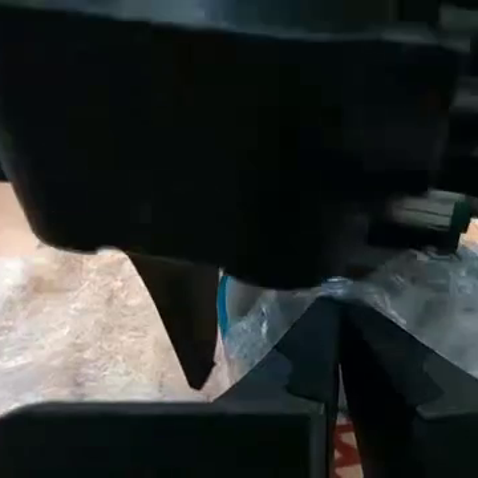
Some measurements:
the bubble wrap at pixel (41,329) approach-axis distance ahead of gripper: 111 mm
sideways offset of the bubble wrap at pixel (41,329) from fingertips: 157 mm to the left
vertical aim offset for the bubble wrap at pixel (41,329), gripper frame: 73 mm down
